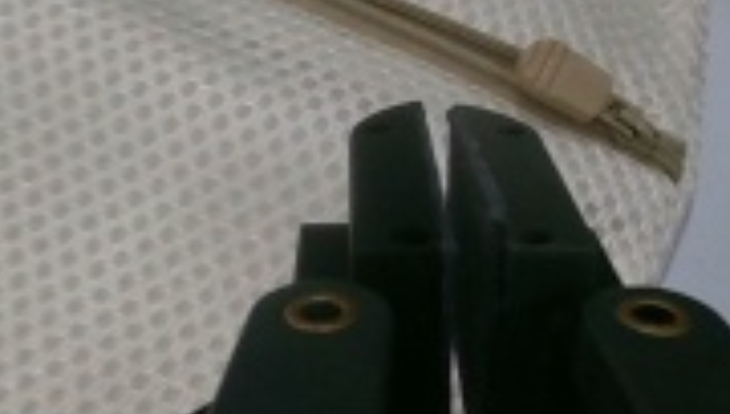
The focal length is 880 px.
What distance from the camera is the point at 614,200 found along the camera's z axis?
15.3 cm

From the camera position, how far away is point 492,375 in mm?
67

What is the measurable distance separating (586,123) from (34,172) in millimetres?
95

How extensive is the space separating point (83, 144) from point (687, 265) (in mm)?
107

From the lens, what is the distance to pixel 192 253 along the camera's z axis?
5.52 inches

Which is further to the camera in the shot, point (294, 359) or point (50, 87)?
point (50, 87)

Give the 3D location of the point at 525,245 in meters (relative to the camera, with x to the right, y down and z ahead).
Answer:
(0.012, 0.003, 0.065)

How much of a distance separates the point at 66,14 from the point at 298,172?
0.172ft

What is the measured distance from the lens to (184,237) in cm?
14.2

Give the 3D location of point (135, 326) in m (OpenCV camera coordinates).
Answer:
(-0.035, 0.018, 0.134)

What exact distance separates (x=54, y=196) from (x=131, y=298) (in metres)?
0.022

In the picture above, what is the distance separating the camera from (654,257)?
0.497 feet

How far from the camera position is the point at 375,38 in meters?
0.162

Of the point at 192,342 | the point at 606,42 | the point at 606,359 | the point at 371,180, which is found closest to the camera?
the point at 606,359

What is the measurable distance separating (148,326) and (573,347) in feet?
0.274

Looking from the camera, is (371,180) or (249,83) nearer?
(371,180)

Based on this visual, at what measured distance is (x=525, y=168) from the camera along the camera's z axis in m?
0.079

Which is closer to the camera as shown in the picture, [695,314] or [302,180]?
[695,314]

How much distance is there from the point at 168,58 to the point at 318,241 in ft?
0.282

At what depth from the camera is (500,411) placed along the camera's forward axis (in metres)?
0.069

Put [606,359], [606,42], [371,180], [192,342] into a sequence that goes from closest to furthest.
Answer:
1. [606,359]
2. [371,180]
3. [192,342]
4. [606,42]

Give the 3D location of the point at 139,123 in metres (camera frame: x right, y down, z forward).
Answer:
(-0.038, -0.014, 0.150)

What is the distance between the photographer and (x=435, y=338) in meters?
0.069
